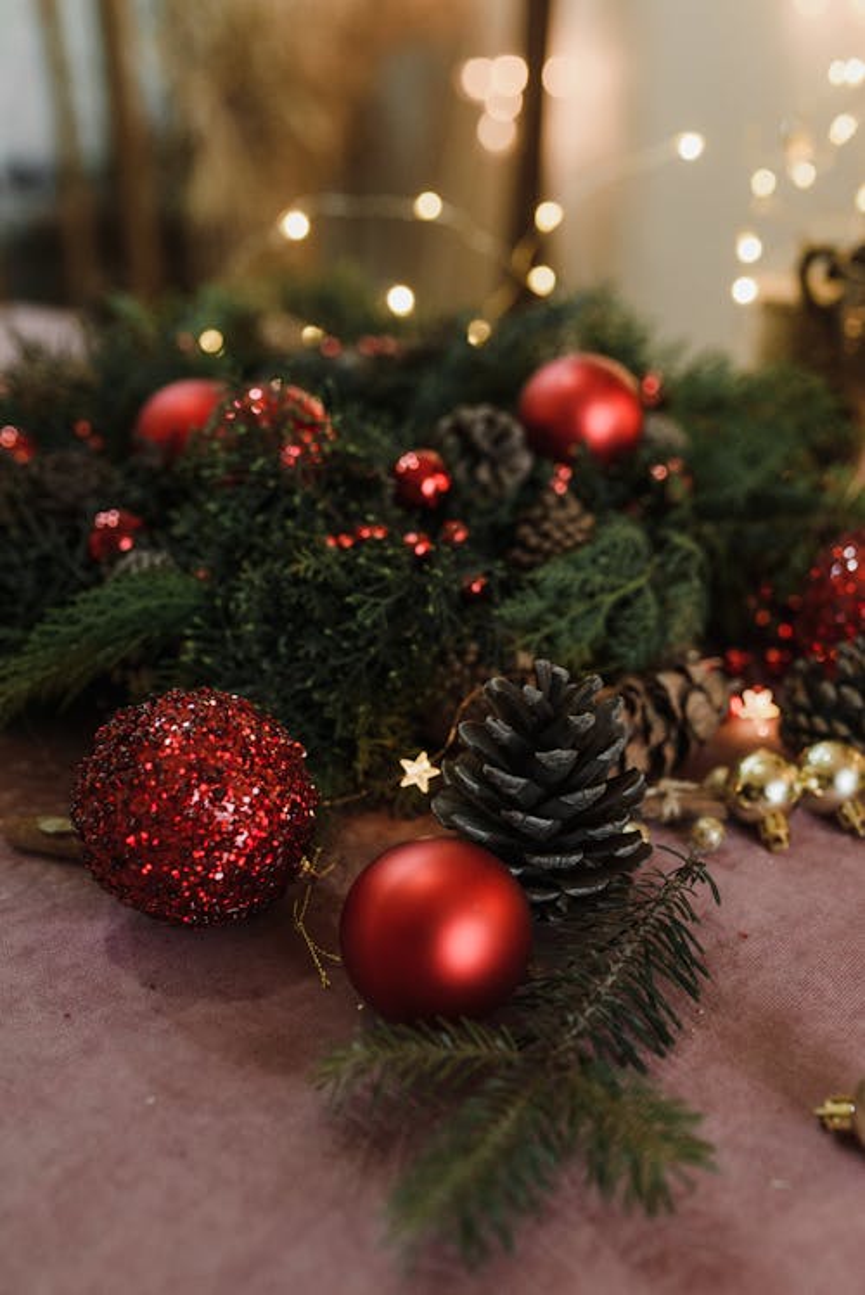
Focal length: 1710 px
Prompt: What does the red christmas ball at (194, 808) measure across? Roughly is fine. Say it as you would aloud.
Response: Eight centimetres.

Prompt: 4.5 centimetres wide hole, the pine cone at (547, 787) pass or not
Return a boolean.
Response: False

Prompt: Grasp planning: width of the brown pine cone at (672, 714)? Roughly is fine. Say it as you would aloud.
Response: Five centimetres.

Prompt: Teleop here, how wide is the gold ornament at (765, 794) so I can set the jaws? Roughly is fine. Say it as you would aloud.
Response: Three centimetres.

Prompt: Looking at this photo, what's the depth of the gold ornament at (765, 794)? Roughly is fine. Say it as you would aloud.
Response: Sixty-five centimetres.

